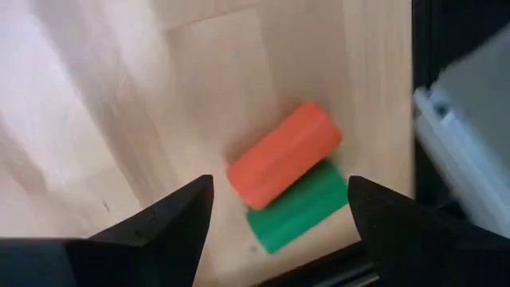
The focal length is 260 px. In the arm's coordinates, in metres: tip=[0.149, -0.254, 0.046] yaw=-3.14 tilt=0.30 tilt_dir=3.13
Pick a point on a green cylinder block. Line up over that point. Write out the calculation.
Green cylinder block: at (299, 207)
Where the gripper would land: (266, 173)
Gap right in the picture ≈ 0.020 m
Gap up in the picture ≈ -0.025 m
Picture right, in the arm's axes = (cos(yaw), sin(yaw)) = (cos(-3.14), sin(-3.14)) = (-1.000, -0.002)
Picture up, in the arm's axes = (-sin(yaw), cos(yaw)) = (0.002, -1.000)
Move = gap right × picture right + gap up × picture up = 0.020 × (-1.000, -0.002) + (-0.025) × (0.002, -1.000) = (-0.020, 0.025) m
New position = tip + move = (0.149, -0.254) + (-0.020, 0.025) = (0.129, -0.229) m
Length of the move = √((-0.020)² + 0.025²) = 0.032 m
Lined up already (within 0.02 m)? 0.032 ≥ 0.02, so no
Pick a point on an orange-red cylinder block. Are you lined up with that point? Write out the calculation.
Orange-red cylinder block: at (284, 155)
Where the gripper would land: (266, 173)
Gap right in the picture ≈ 0.009 m
Gap up in the picture ≈ 0.008 m
Picture right, in the arm's axes = (cos(yaw), sin(yaw)) = (cos(-3.14), sin(-3.14)) = (-1.000, -0.002)
Picture up, in the arm's axes = (-sin(yaw), cos(yaw)) = (0.002, -1.000)
Move = gap right × picture right + gap up × picture up = 0.009 × (-1.000, -0.002) + 0.008 × (0.002, -1.000) = (-0.009, -0.008) m
New position = tip + move = (0.149, -0.254) + (-0.009, -0.008) = (0.140, -0.262) m
Length of the move = √((-0.009)² + (-0.008)²) = 0.012 m
Lined up (within 0.02 m)? 0.012 < 0.02, so yes
